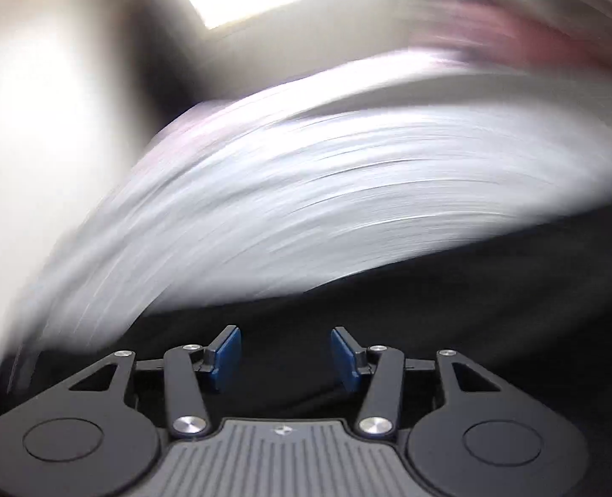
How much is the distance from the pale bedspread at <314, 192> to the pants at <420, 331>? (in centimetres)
Somewhere around 24.8 centimetres.

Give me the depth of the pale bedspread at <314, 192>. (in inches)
Approximately 15.7 inches.

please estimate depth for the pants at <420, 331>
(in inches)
Somewhere near 7.7 inches.

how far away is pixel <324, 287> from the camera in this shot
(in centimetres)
Around 26.0 centimetres.

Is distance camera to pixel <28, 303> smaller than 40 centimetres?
No.

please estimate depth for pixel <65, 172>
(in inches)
The camera is 49.9 inches from pixel <65, 172>.

